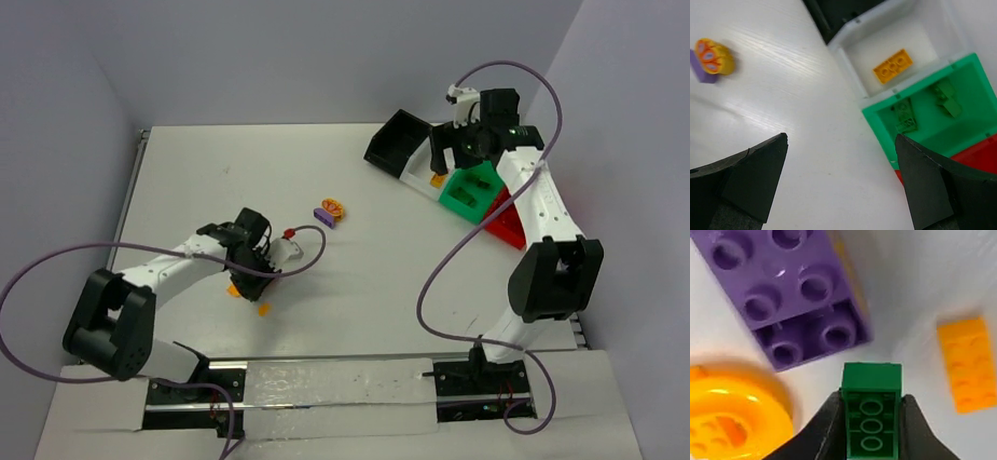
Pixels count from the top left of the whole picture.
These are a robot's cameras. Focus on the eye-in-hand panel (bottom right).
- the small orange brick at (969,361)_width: 1.7 cm
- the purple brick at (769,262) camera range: 12.7 cm
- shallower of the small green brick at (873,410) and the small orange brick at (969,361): The small green brick
